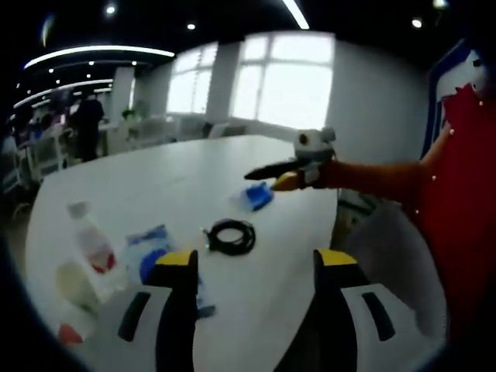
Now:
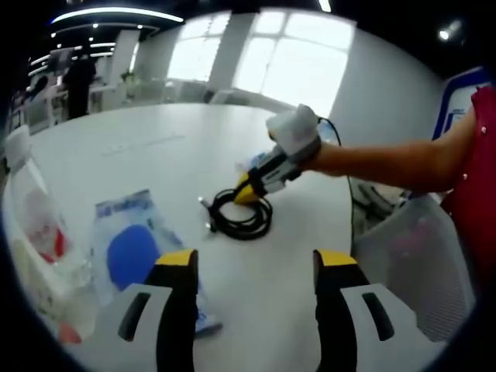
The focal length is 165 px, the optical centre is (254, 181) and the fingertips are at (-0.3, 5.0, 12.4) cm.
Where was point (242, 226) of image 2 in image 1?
[233, 245]
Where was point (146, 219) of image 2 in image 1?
[165, 245]
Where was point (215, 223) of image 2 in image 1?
[213, 244]
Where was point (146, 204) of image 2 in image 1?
[164, 234]
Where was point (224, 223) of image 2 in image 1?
[219, 244]
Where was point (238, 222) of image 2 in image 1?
[230, 242]
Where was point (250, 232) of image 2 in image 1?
[240, 248]
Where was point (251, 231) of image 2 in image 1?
[239, 248]
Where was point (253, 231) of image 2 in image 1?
[241, 248]
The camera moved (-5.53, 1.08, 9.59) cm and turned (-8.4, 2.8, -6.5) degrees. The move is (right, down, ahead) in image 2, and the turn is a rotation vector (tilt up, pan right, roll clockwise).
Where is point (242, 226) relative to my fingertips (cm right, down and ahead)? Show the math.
In image 1: (233, 245)
Lens distortion: too large to triangulate
Estimated depth ~ 24.4 cm
Right of the camera ~ -1.8 cm
Down from the camera ~ 6.9 cm
Offset = (right, down, depth) - fingertips = (-1.8, 6.9, 24.4) - (-0.3, 5.0, 12.4) = (-1.5, 1.9, 12.0) cm
Would closing now pinch that exact spot? no
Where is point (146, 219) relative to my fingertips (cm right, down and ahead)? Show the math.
In image 1: (165, 245)
Lens distortion: too large to triangulate
Estimated depth ~ 19.6 cm
Right of the camera ~ -15.7 cm
Down from the camera ~ 5.5 cm
Offset = (right, down, depth) - fingertips = (-15.7, 5.5, 19.6) - (-0.3, 5.0, 12.4) = (-15.4, 0.5, 7.2) cm
Would closing now pinch that exact spot? no
